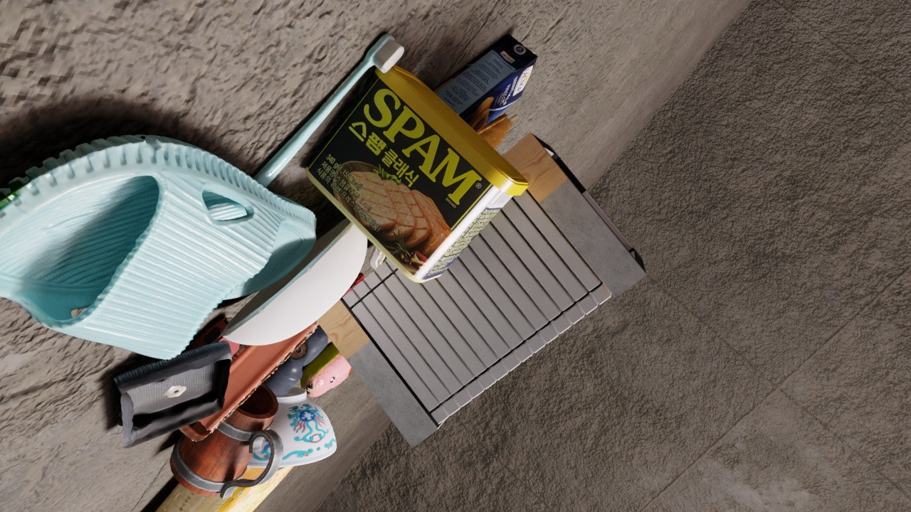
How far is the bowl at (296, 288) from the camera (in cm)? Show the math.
Endpoints: (243, 345), (366, 236)
Real size: about 13.8 cm
Apparent size = sqrt((366 - 243)^2 + (345 - 236)^2) = 164 px
Focal length: about 650 px
Depth = focal length * real size / apparent size = 650 * 13.8 / 164 = 54.7 cm
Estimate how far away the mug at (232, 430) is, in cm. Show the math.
Endpoints: (173, 473), (277, 402)
Real size: about 13.6 cm
Apparent size = sqrt((277 - 173)^2 + (473 - 402)^2) = 126 px
Depth = focal length * real size / apparent size = 650 * 13.6 / 126 = 70.2 cm
